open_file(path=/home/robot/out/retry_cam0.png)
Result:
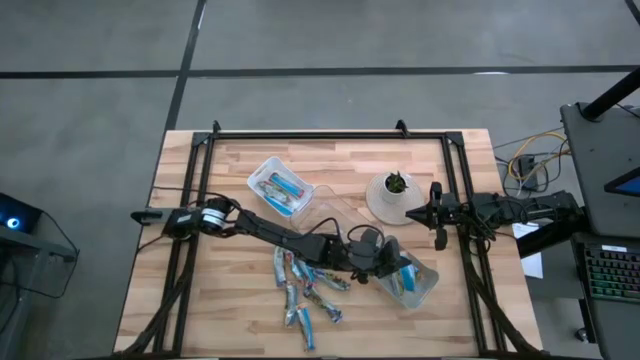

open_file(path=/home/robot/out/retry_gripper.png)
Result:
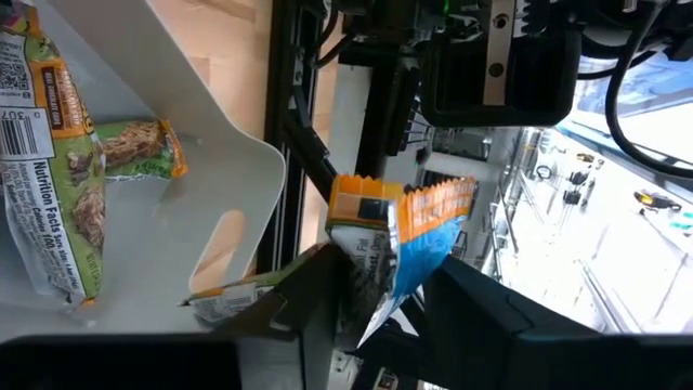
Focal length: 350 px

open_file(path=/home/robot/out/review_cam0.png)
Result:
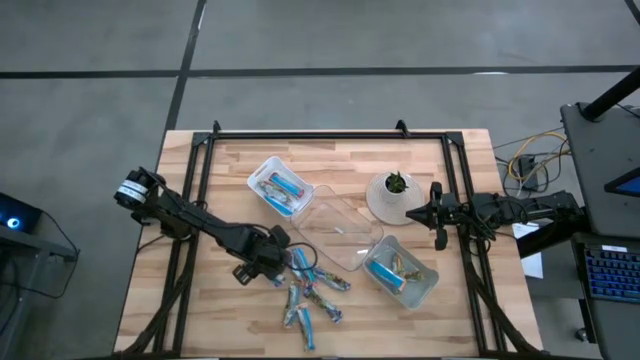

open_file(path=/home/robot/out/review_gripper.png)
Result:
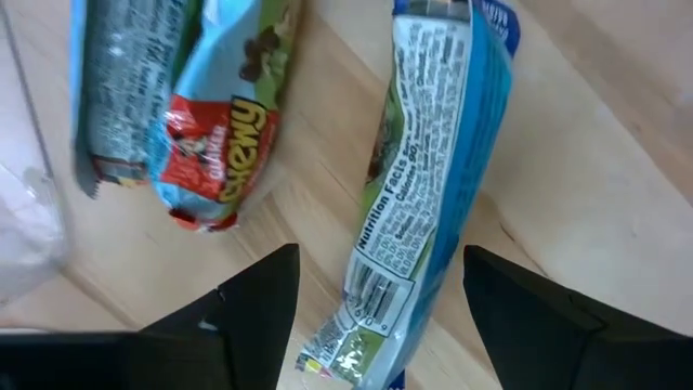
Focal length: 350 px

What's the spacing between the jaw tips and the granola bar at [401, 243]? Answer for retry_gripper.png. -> 1.1 inches
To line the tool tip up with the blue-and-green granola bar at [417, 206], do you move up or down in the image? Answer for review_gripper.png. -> up
